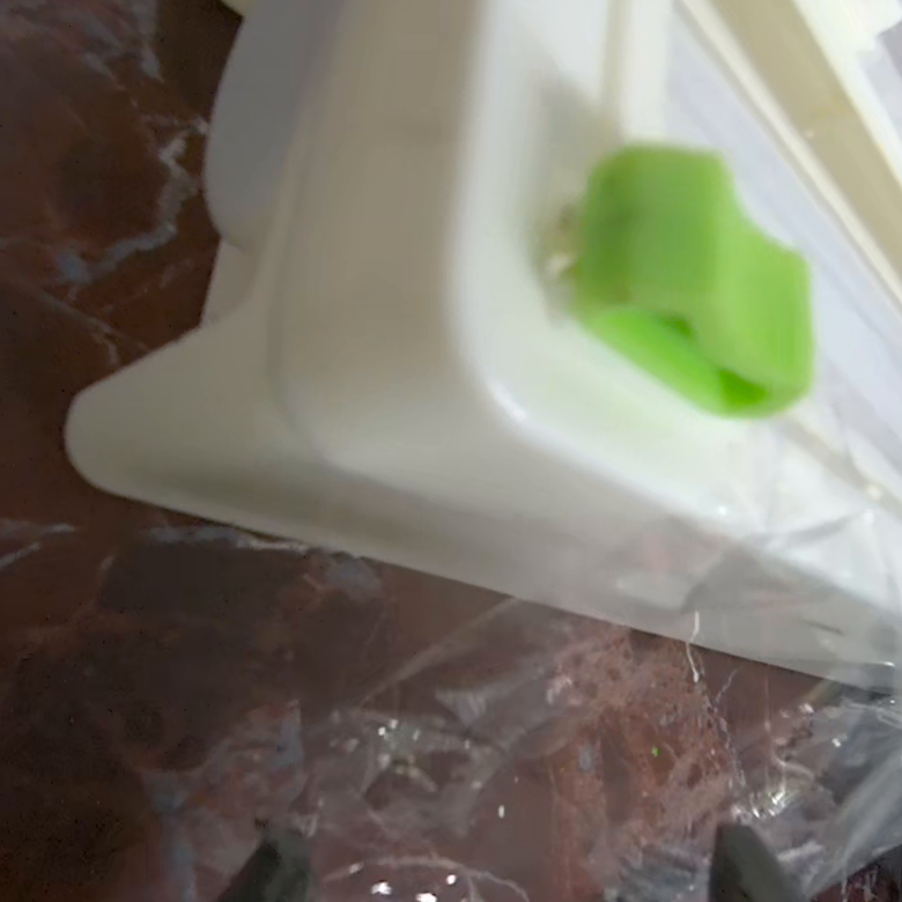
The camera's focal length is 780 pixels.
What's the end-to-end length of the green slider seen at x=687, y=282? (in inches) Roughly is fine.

In real life, the green slider seen at x=687, y=282 is about 1in long.

